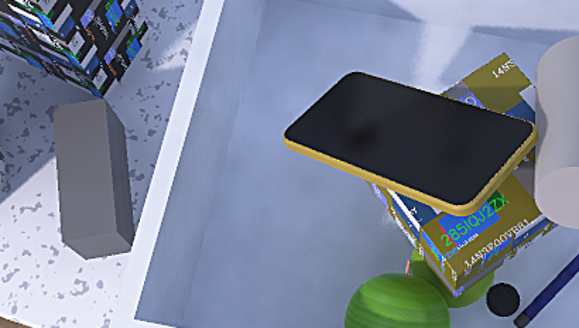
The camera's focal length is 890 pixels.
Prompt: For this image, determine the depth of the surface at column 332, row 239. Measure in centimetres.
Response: Approx. 63.4 centimetres

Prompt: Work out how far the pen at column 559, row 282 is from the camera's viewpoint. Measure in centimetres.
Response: Approx. 60.2 centimetres

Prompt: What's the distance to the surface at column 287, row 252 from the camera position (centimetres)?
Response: Approx. 63.4 centimetres

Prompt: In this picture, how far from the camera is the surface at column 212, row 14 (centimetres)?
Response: Approx. 56.7 centimetres

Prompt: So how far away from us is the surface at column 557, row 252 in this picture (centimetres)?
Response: Approx. 61.8 centimetres

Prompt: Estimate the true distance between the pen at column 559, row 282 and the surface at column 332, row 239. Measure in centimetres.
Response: Approx. 16.1 centimetres

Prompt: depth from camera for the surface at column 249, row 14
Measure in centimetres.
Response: Approx. 64.8 centimetres

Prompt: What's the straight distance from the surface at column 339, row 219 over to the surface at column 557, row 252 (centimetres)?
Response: Approx. 15.6 centimetres

